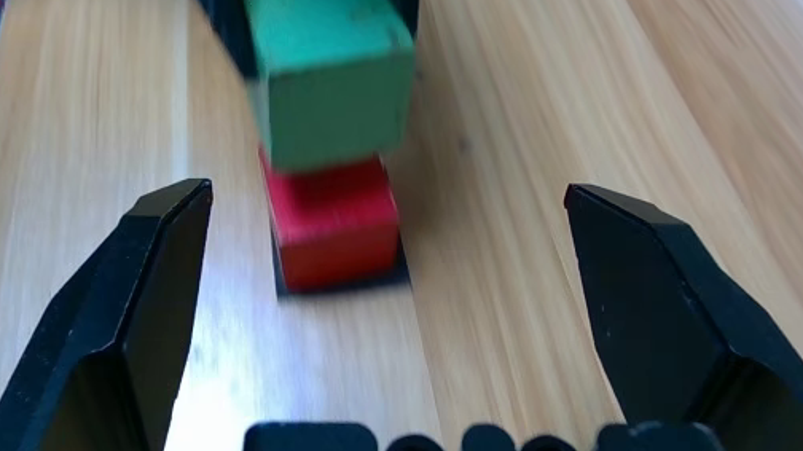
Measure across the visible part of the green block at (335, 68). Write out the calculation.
Real size ≈ 4.2 cm
Endpoints: (259, 75), (413, 62)
Size in the image = sqrt((413 - 259)^2 + (75 - 62)^2) = 155 px
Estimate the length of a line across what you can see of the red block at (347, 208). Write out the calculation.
Real size ≈ 3.9 cm
Endpoints: (272, 224), (392, 200)
Size in the image = sqrt((392 - 272)^2 + (224 - 200)^2) = 122 px
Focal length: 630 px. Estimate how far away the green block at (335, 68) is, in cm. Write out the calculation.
Depth = focal length * real size / size in the image = 630 * 4.2 / 155 = 17.1 cm
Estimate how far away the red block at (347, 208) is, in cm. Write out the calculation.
Depth = focal length * real size / size in the image = 630 * 3.9 / 122 = 20.1 cm
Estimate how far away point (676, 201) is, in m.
0.240
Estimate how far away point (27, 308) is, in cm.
21.5
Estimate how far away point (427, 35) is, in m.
0.290
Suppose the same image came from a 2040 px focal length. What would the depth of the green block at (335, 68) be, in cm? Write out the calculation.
Depth = focal length * real size / size in the image = 2040 * 4.2 / 155 = 55.3 cm
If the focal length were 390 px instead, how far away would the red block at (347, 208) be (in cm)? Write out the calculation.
Depth = focal length * real size / size in the image = 390 * 3.9 / 122 = 12.5 cm
